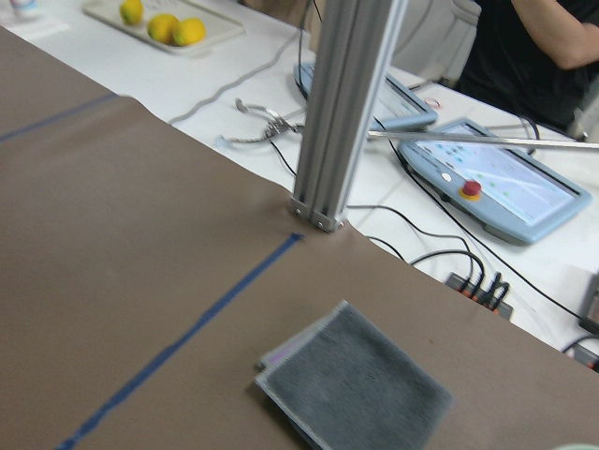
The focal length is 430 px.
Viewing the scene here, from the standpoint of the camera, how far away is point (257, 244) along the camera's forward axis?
0.490 meters

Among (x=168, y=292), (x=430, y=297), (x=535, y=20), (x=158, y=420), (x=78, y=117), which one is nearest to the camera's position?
(x=158, y=420)

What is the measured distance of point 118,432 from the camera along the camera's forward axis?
335 mm

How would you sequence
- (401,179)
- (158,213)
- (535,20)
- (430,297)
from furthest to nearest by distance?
1. (535,20)
2. (401,179)
3. (158,213)
4. (430,297)

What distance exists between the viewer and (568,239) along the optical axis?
0.708 metres

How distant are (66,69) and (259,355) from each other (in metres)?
0.597

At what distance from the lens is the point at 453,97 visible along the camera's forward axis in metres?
1.045

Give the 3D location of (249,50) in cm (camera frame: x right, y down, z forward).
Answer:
(-12.8, -43.4, 108.5)

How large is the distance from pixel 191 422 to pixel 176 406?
0.061 ft

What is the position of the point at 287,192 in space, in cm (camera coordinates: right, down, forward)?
(-1.7, -4.0, 55.8)

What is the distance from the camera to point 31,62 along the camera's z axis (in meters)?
0.712

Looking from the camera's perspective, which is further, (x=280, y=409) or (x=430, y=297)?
(x=430, y=297)

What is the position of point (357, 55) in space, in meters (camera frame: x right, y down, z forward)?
(0.050, -0.147, 0.380)

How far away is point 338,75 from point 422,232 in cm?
36.1

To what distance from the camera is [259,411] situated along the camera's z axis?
1.183 feet

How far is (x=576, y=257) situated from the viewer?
26.69 inches

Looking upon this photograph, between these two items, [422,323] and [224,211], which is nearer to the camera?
[422,323]

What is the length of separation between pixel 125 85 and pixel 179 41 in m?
0.209

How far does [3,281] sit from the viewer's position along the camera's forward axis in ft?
1.366

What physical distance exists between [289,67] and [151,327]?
31.70 inches

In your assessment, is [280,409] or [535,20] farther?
[535,20]

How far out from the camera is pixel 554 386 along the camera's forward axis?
40.9 cm

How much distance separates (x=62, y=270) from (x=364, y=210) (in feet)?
1.462
